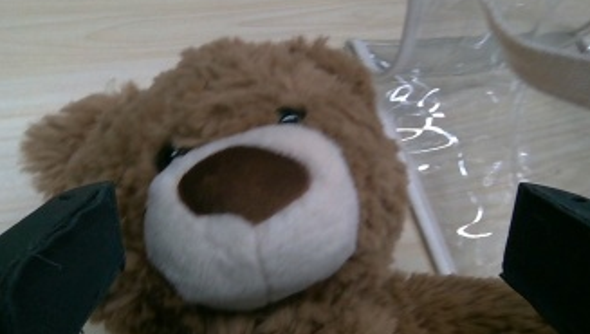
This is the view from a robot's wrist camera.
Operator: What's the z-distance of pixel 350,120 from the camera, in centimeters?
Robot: approx. 11.9 cm
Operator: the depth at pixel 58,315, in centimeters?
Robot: approx. 6.3 cm
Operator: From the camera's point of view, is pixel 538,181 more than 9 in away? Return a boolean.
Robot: true
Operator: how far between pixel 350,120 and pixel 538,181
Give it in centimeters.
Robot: approx. 24.3 cm
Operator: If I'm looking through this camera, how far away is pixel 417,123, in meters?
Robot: approx. 0.286 m
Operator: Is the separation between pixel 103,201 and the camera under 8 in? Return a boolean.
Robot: true
